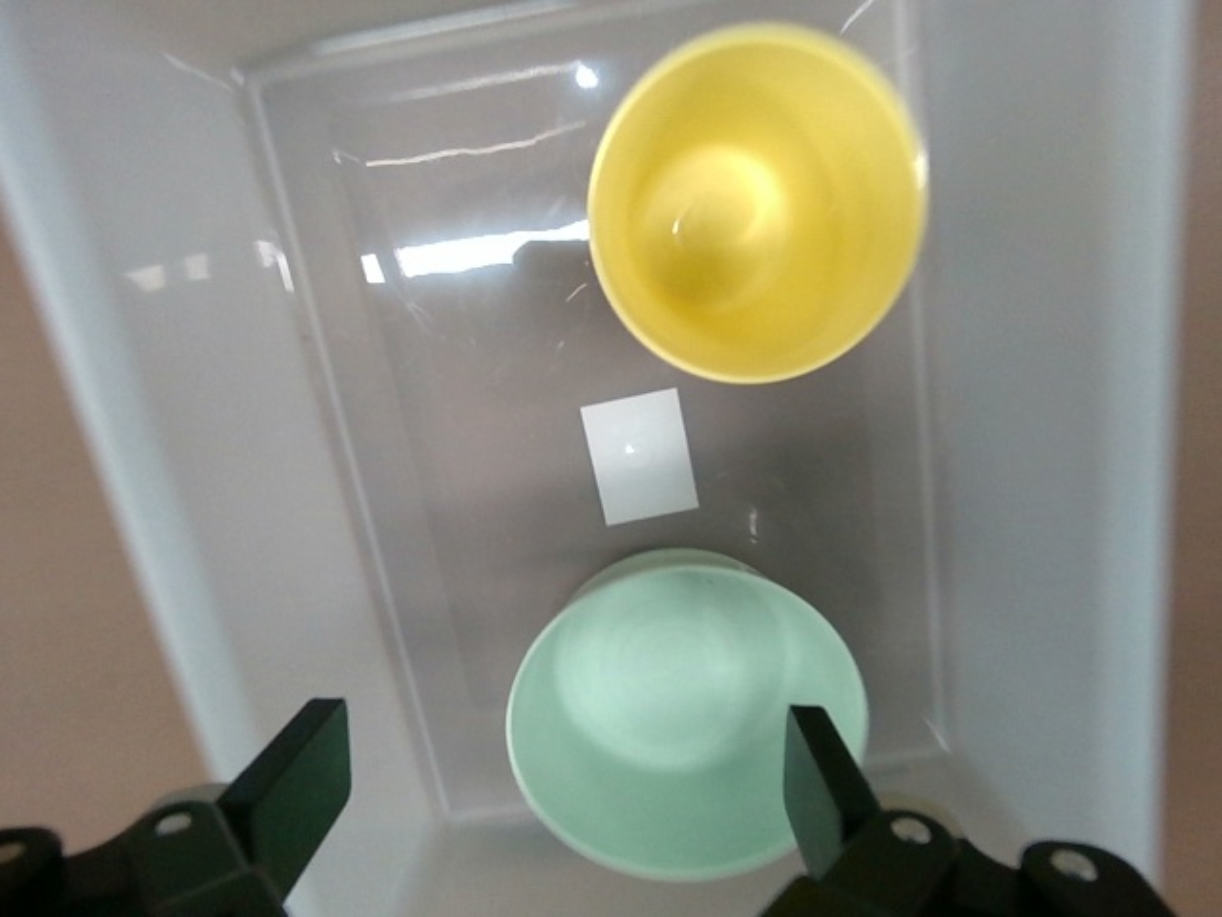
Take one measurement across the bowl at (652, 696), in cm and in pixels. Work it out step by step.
Physical span ~ 11.6 cm
Edges: (581, 852), (783, 588)
Apparent span = sqrt((783 - 581)**2 + (852 - 588)**2) = 332 px
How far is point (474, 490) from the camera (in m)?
0.275
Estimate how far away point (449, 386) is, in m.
0.265
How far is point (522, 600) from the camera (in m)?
0.287
